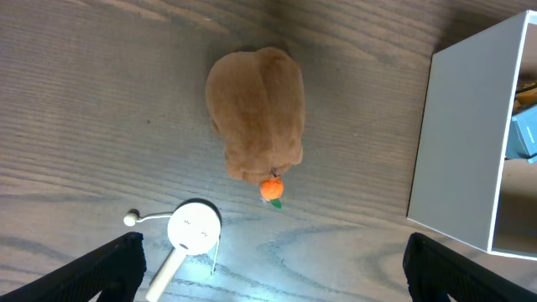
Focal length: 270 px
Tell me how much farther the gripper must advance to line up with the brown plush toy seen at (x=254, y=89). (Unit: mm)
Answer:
126 mm
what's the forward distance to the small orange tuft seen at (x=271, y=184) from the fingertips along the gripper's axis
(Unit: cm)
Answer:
12.7 cm
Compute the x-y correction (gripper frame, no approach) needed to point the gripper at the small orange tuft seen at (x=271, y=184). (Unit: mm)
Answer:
Right: 1 mm, down: 57 mm
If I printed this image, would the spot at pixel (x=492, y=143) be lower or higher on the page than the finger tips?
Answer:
Higher
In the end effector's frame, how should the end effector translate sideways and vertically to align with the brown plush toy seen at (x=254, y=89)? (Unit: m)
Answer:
Left: 0.011 m, up: 0.026 m
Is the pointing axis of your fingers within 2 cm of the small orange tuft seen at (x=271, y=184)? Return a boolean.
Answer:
False
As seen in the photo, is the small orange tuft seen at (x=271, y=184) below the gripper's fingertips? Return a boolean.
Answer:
False
